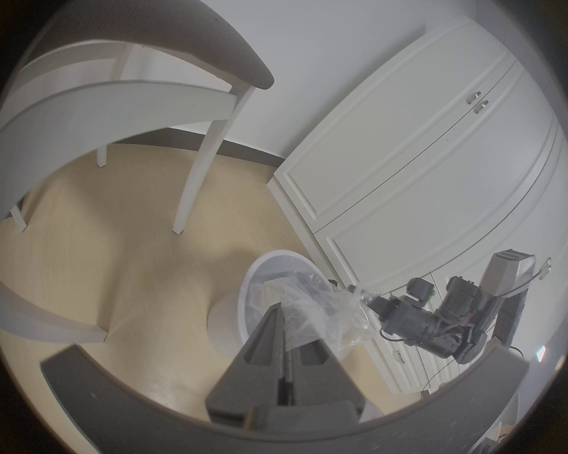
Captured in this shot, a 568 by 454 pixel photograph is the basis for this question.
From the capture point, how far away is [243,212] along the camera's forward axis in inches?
24.62

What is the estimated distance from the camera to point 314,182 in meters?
0.69

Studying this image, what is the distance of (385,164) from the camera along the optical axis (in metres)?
0.50

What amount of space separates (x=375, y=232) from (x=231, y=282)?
1.839 ft

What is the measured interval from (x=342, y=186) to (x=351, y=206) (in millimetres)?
95

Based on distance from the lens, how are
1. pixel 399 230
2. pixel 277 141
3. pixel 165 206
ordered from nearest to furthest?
pixel 165 206 < pixel 399 230 < pixel 277 141

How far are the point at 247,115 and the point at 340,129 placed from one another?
0.44m

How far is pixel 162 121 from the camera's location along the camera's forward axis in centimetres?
8.6

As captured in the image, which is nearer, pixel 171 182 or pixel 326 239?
pixel 171 182

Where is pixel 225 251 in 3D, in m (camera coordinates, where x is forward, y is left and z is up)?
(0.474, 0.187, -0.077)

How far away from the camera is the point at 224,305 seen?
0.25m

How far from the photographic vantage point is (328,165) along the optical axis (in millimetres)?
638

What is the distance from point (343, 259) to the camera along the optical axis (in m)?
0.66

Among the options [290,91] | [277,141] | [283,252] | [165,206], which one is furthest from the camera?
[277,141]

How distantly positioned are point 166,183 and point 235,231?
0.30 m

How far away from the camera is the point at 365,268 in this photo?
23.51 inches

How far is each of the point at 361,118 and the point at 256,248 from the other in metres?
0.69

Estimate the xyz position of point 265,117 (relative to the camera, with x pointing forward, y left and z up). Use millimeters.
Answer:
(676, 92, 562)

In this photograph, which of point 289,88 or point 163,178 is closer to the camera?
point 163,178

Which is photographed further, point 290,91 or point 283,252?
point 290,91

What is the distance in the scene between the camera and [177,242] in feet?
1.24

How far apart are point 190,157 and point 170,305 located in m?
0.60

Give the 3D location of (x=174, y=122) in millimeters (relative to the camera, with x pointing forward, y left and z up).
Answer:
(100, 96, 93)
